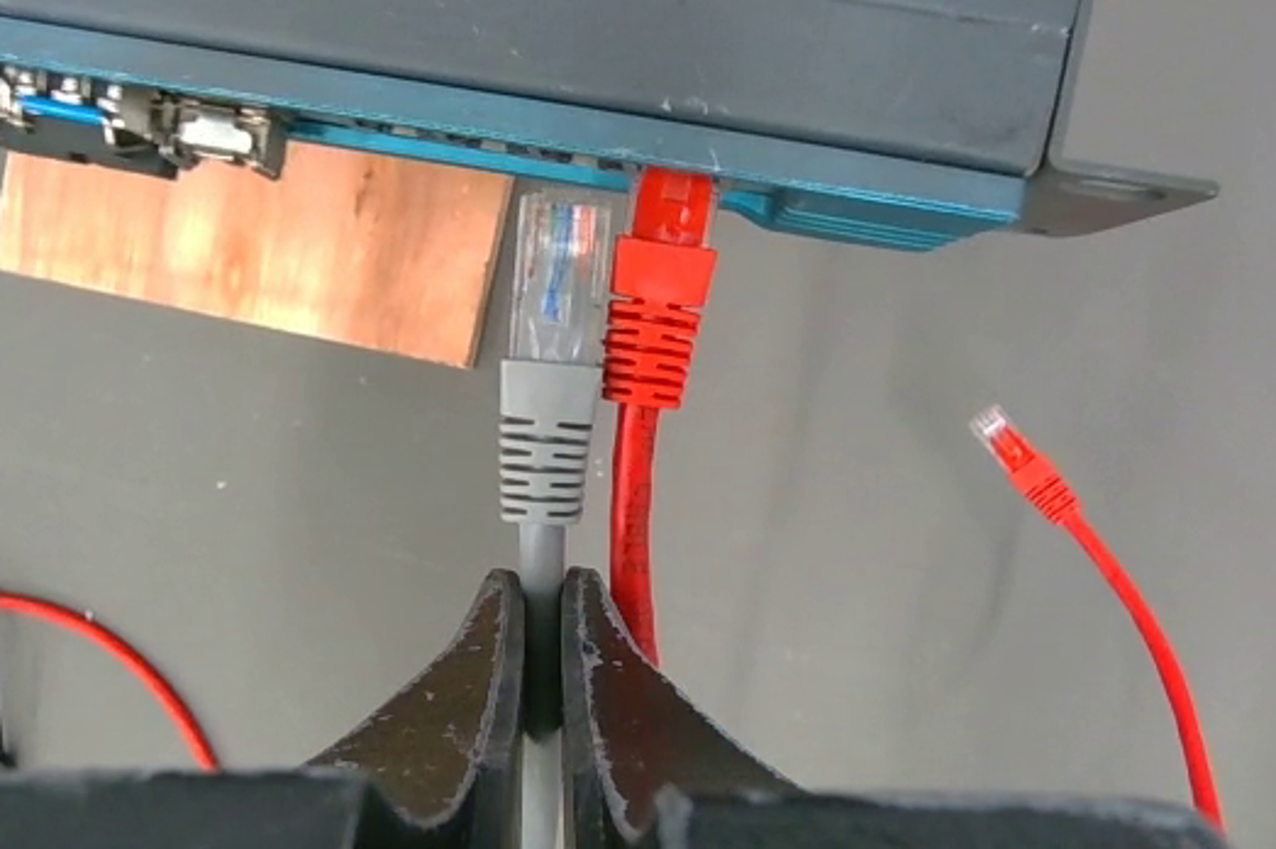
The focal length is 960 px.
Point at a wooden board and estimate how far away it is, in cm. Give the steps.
Pixel: (364, 250)
Edge pixels: (5, 173), (492, 274)
Size in the image = √((492 − 5)² + (274 − 173)²) = 497 px
Physical size ≈ 22.6 cm
Distance = focal length × physical size / size in the image = 960 × 22.6 / 497 = 43.7 cm
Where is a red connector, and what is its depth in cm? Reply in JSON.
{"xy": [662, 269], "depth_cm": 12.8}
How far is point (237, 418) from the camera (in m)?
0.426
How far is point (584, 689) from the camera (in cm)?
9.4
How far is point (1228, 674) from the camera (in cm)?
39.1
